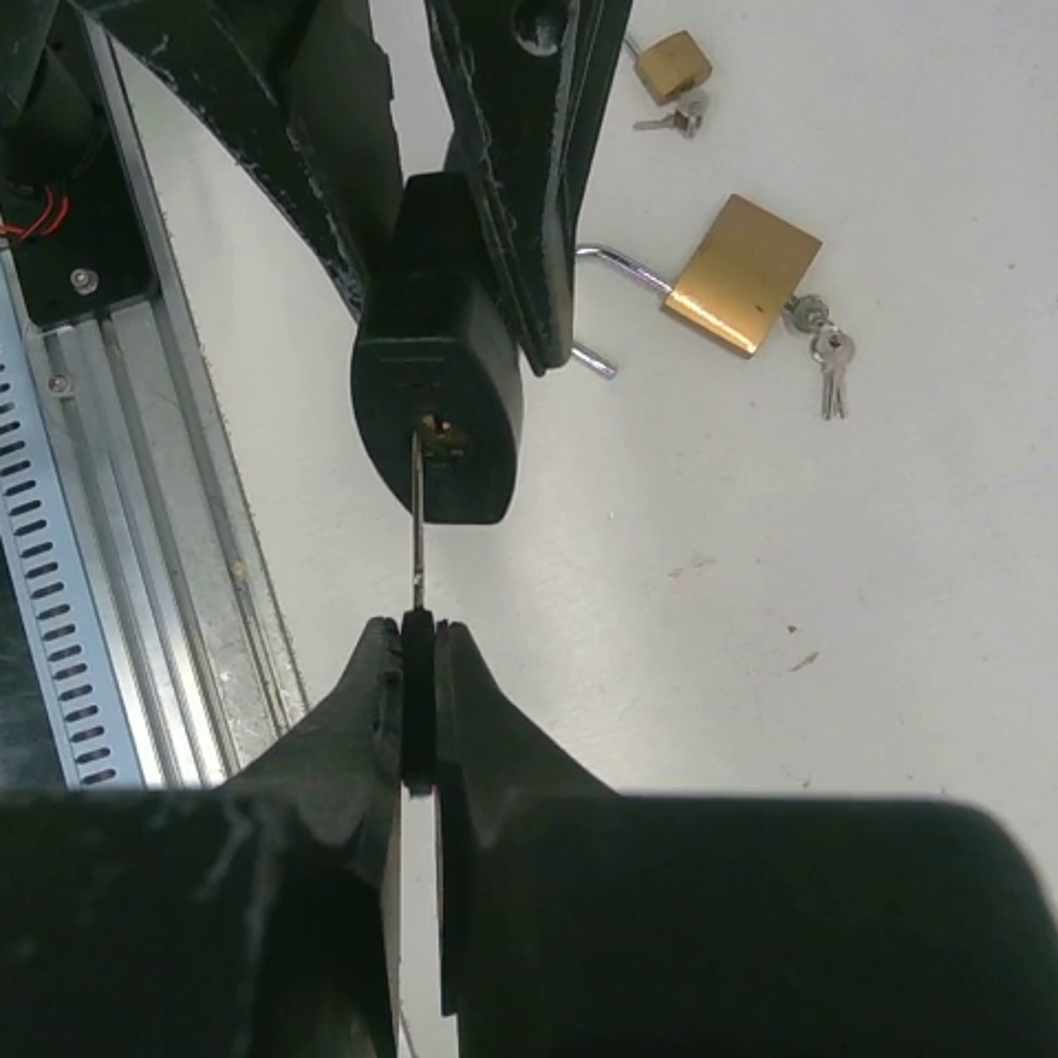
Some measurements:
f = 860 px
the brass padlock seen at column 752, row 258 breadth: 48 mm
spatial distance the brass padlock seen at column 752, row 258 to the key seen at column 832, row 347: 58 mm
